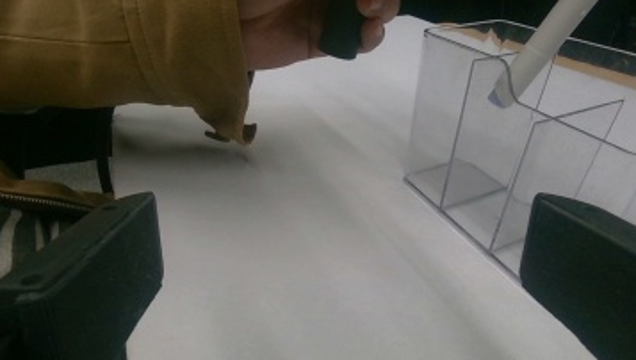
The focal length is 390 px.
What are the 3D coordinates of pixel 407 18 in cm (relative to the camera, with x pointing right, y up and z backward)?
(15.6, 28.4, -69.0)

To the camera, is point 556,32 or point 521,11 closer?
point 556,32

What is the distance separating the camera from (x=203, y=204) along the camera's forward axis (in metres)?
0.248

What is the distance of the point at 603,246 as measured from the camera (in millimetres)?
73

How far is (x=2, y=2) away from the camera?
0.214 metres

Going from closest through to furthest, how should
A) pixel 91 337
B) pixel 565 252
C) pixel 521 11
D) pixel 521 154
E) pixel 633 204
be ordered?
pixel 91 337 → pixel 565 252 → pixel 633 204 → pixel 521 154 → pixel 521 11

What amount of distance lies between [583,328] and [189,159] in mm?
266

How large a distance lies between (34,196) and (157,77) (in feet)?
0.329

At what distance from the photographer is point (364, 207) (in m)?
0.250

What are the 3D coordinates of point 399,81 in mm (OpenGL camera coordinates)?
(92, 112, -443)

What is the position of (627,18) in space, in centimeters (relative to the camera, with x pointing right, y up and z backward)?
(144.9, 75.6, -189.5)

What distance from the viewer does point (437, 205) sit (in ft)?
0.808

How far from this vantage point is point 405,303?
7.44 inches

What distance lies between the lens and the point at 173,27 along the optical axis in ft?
0.700

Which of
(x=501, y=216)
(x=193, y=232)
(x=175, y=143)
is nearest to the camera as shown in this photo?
(x=501, y=216)

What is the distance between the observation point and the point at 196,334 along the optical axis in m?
0.171

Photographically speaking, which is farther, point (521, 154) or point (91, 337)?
point (521, 154)

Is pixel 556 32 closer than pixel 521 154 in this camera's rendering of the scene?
Yes

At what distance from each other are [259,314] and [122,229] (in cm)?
12.3

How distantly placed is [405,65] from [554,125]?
34.7 cm

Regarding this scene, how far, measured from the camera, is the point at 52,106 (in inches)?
10.95

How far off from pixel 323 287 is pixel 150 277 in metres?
0.124

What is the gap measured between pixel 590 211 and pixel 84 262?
0.317 feet
